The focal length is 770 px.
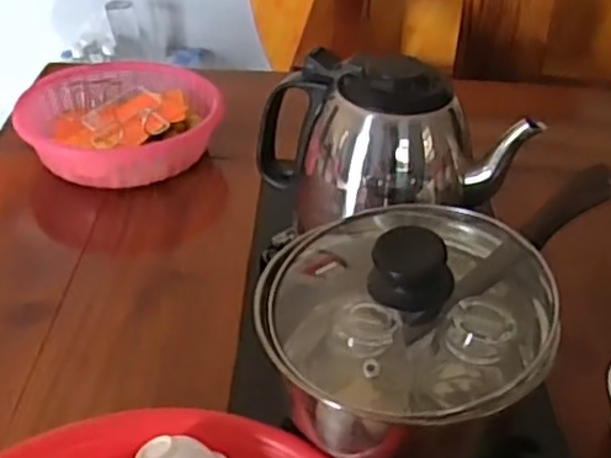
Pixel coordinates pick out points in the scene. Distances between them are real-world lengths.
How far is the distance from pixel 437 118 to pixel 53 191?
333mm

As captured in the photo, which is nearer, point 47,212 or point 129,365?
point 129,365

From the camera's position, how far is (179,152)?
66.1 centimetres

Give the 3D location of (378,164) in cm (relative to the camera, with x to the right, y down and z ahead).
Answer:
(5.0, -4.4, 52.7)

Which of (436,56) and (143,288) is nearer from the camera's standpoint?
(143,288)

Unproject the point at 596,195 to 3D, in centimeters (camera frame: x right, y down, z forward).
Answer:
(17.7, -2.1, 45.6)

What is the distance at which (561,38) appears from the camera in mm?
1671

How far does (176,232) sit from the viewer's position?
605 mm

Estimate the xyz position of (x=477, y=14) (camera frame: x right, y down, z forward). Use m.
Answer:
(0.328, -0.411, 1.445)

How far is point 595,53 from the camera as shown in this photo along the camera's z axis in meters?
1.62

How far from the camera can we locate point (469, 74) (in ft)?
4.91

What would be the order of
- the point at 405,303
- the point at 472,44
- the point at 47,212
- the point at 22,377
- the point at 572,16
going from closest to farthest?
the point at 405,303 < the point at 22,377 < the point at 47,212 < the point at 472,44 < the point at 572,16

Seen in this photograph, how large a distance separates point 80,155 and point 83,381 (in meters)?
0.22

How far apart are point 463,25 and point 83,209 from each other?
1023 mm

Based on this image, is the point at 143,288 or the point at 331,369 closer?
the point at 331,369

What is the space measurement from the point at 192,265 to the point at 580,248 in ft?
1.02

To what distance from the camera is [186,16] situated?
185.9 cm

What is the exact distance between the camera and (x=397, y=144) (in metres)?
0.52

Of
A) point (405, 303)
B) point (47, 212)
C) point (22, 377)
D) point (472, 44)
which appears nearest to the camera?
point (405, 303)

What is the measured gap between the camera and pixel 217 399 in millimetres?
477

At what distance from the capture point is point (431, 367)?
1.400ft

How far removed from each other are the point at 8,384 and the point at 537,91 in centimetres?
113.2

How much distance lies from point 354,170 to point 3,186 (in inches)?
12.34
